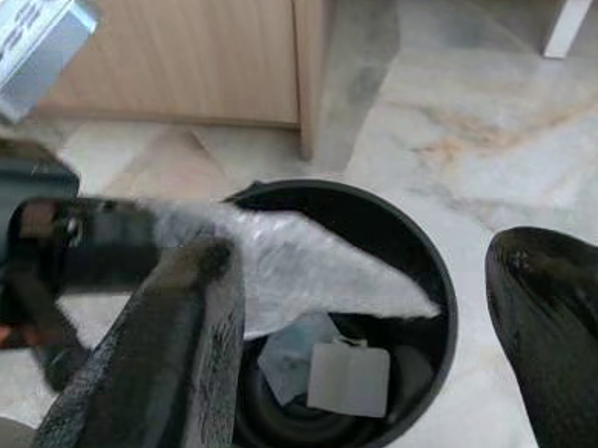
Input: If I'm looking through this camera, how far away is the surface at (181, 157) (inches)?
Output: 40.2 inches.
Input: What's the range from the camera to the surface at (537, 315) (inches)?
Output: Its depth is about 3.1 inches.
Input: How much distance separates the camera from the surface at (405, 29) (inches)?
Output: It's roughly 44.2 inches from the lens.
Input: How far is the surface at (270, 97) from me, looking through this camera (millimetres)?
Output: That's 892 millimetres.
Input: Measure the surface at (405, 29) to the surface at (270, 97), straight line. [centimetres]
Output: 36.5 centimetres or so.
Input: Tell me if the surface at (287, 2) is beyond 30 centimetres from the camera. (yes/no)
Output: yes
